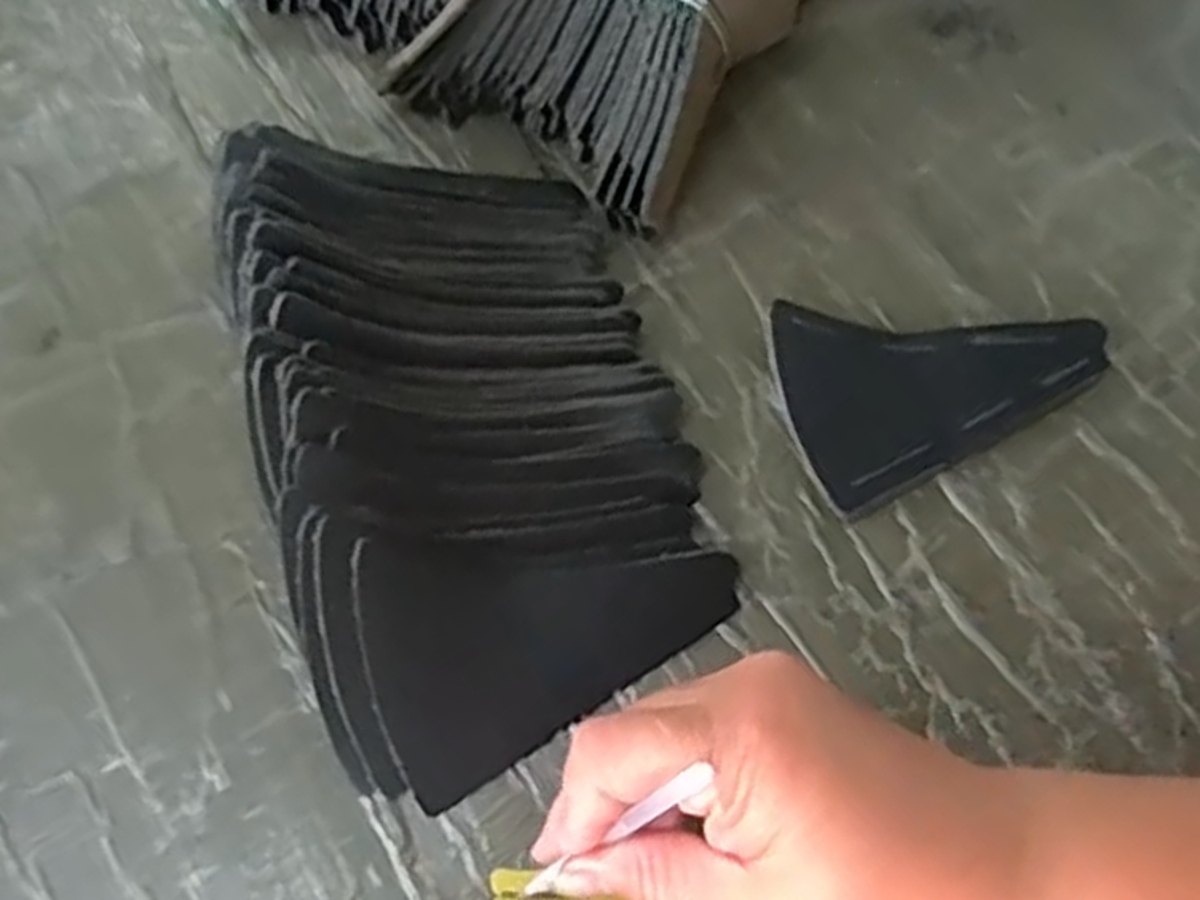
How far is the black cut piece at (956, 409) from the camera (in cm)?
42.4
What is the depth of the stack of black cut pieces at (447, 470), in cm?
38.2
